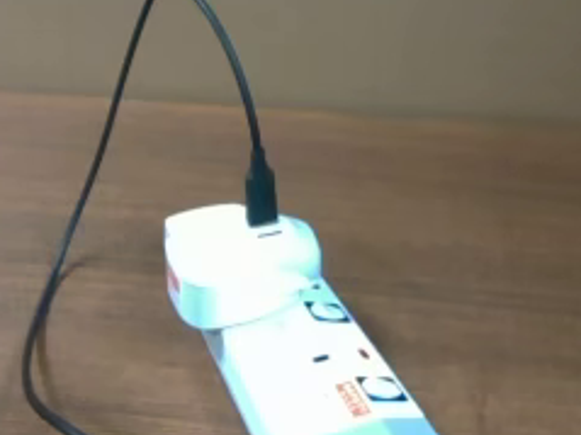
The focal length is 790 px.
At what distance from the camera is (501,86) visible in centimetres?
63.2

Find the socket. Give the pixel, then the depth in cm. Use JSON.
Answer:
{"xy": [319, 399], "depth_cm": 32.8}

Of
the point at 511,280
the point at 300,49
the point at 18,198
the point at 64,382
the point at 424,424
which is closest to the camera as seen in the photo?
the point at 424,424

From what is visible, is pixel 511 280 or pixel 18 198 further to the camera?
pixel 18 198

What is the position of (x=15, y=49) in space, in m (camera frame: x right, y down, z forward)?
(-0.225, -0.138, 0.641)

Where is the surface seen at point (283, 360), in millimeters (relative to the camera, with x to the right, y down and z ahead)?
(-3, 60, 346)

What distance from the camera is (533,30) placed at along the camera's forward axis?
0.60 metres

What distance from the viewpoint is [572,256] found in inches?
18.41

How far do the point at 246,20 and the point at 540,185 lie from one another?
0.847 ft

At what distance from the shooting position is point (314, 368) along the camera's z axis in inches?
13.55

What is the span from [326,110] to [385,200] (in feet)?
0.49

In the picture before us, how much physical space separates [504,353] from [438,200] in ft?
0.49

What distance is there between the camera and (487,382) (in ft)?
1.23

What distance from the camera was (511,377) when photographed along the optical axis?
37.9cm

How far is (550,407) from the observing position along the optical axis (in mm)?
364

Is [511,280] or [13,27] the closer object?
[511,280]

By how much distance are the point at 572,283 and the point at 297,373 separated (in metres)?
0.19

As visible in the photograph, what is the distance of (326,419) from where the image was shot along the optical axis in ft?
1.05
